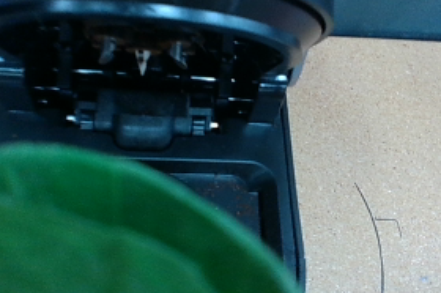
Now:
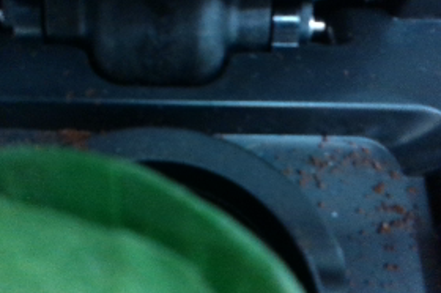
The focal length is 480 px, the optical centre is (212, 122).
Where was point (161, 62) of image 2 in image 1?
[144, 141]
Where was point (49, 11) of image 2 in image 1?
[96, 118]
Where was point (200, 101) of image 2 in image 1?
[160, 158]
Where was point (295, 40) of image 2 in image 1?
[202, 132]
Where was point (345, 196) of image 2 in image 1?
[222, 200]
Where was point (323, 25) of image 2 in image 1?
[217, 125]
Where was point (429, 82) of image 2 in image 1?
[258, 152]
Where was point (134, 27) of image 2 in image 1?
[133, 127]
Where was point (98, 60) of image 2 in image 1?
[117, 140]
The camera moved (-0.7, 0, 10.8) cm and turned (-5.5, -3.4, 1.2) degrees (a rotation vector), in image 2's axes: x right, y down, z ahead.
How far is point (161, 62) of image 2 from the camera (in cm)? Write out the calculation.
Same point in image 1: (144, 141)
Lens distortion: small
With the camera's turn undone = (144, 141) rotated by (5.5, 3.4, -1.2) degrees = (173, 96)
Shift in y = 96 - 62 = 34 px
Pixels from centre = 96 - 122 = -26 px
Depth = (focal length * move down - pixels from centre * move ahead) / shift = (480 * 0 - (-26) * 10.8) / 34 = (0 - (-280.8)) / 34 = 280.8 / 34 = 8.3 cm
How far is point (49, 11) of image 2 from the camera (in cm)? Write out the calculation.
Same point in image 1: (96, 118)
Lens distortion: small
With the camera's turn undone = (96, 118) rotated by (5.5, 3.4, -1.2) degrees = (125, 74)
Shift in x = 125 - 49 = 76 px
Pixels from centre = 125 - 212 = -87 px
Depth = (focal length * move right - pixels from centre * move ahead) / shift = (480 * (-0.7) - (-87) * 10.8) / 76 = (-336 - (-939.6)) / 76 = 603.6 / 76 = 7.9 cm
